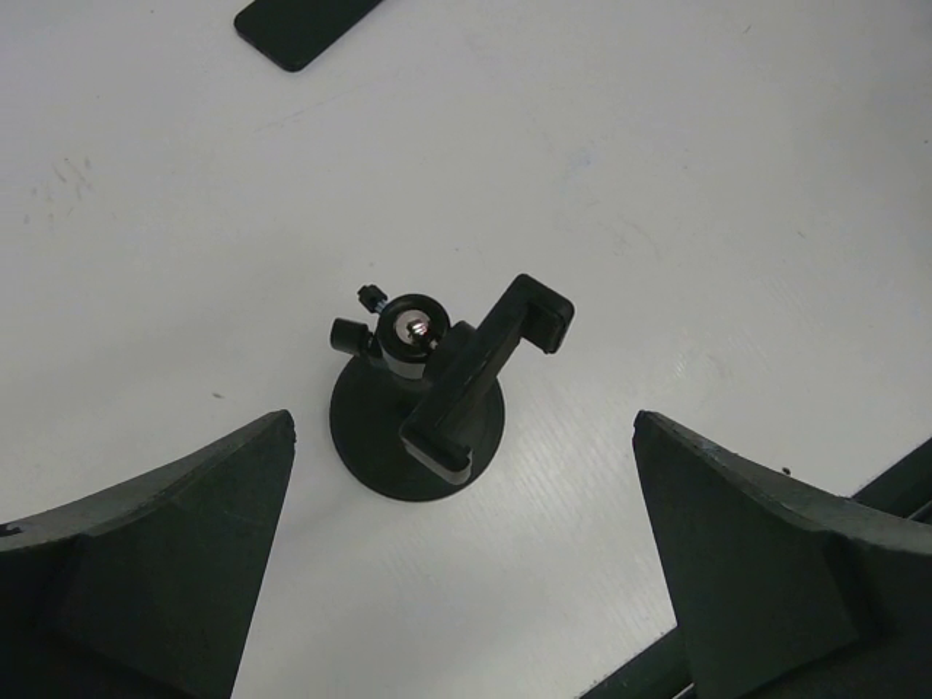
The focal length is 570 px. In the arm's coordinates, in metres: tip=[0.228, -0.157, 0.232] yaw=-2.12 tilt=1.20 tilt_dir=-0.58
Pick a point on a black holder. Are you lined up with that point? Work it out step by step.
Black holder: pixel (405, 430)
Spot straight below the gripper: (457, 445)
Gap right in the picture ≈ -0.016 m
Gap up in the picture ≈ 0.005 m
Picture right, in the arm's axes = (cos(yaw), sin(yaw)) = (cos(-2.12), sin(-2.12)) = (-0.522, -0.853)
Picture up, in the arm's axes = (-sin(yaw), cos(yaw)) = (0.853, -0.522)
Move = gap right · picture right + gap up · picture up = -0.016 · (-0.522, -0.853) + 0.005 · (0.853, -0.522) = (0.013, 0.011) m
Target = tip + move = (0.228, -0.157) + (0.013, 0.011) = (0.241, -0.146) m
Distance to move = √(0.013² + 0.011²) = 0.017 m
Lined up (within 0.02 m)? 0.017 < 0.02, so yes
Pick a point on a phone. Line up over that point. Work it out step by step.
Phone: pixel (293, 29)
Spot straight below the gripper: (457, 445)
Gap right in the picture ≈ -0.123 m
Gap up in the picture ≈ 0.358 m
Picture right, in the arm's axes = (cos(yaw), sin(yaw)) = (cos(-2.12), sin(-2.12)) = (-0.522, -0.853)
Picture up, in the arm's axes = (-sin(yaw), cos(yaw)) = (0.853, -0.522)
Move = gap right · picture right + gap up · picture up = -0.123 · (-0.522, -0.853) + 0.358 · (0.853, -0.522) = (0.370, -0.082) m
Target = tip + move = (0.228, -0.157) + (0.370, -0.082) = (0.598, -0.239) m
Distance to move = √(0.370² + (-0.082)²) = 0.379 m
Lined up before moving (within 0.02 m)? 0.379 ≥ 0.02, so no
